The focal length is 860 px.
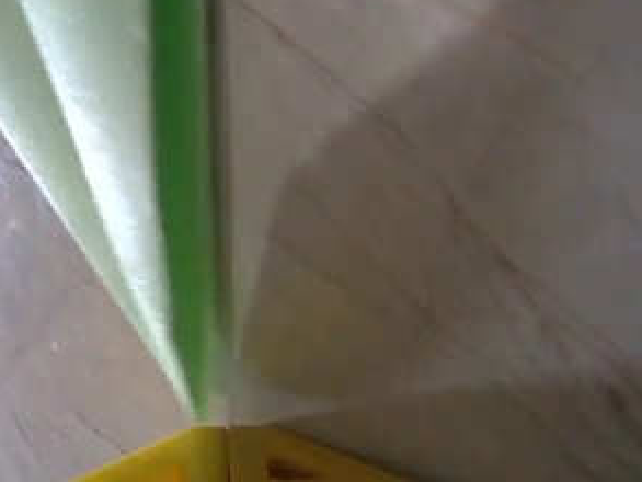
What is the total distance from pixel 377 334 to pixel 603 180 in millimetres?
25

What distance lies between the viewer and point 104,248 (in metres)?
0.09

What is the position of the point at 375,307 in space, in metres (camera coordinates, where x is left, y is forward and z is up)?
(-0.004, 0.072, -0.005)

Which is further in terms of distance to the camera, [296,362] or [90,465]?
[90,465]

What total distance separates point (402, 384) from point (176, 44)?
0.112ft

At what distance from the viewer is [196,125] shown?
71mm

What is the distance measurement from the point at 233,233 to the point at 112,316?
26 mm

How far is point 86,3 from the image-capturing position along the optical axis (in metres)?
0.07

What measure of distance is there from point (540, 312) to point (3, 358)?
0.269 feet

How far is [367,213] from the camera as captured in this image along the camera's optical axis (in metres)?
0.07

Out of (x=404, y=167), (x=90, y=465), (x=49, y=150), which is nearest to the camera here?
(x=404, y=167)

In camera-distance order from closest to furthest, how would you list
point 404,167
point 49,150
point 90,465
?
point 404,167
point 49,150
point 90,465

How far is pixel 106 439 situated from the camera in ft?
0.37

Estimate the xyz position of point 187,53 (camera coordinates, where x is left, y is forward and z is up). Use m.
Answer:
(0.011, 0.067, 0.015)

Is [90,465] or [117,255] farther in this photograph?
[90,465]

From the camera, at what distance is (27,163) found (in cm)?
8.8

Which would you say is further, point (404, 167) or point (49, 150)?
point (49, 150)

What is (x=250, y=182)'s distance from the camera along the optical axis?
0.07 m

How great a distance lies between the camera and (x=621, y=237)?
5.7cm

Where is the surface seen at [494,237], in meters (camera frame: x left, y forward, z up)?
(-0.012, 0.062, 0.000)

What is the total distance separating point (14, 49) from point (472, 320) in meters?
0.05

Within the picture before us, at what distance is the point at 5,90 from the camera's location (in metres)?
0.08
